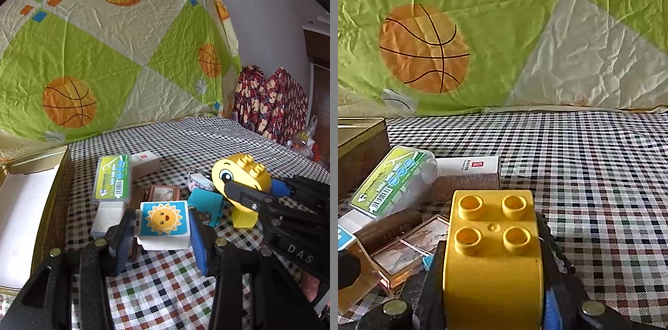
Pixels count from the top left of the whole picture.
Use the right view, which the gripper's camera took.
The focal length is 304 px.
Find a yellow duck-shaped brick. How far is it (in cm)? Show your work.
Position in the image: (493, 266)
Endpoints: (444, 262), (542, 262)
Size in pixels = 542 - 444 = 98 px
Real size ≈ 3.1 cm
Distance from the camera = focal length * real size / size in pixels = 304 * 3.1 / 98 = 9.6 cm
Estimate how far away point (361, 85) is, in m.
0.510
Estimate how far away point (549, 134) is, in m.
0.415
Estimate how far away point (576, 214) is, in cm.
24.6
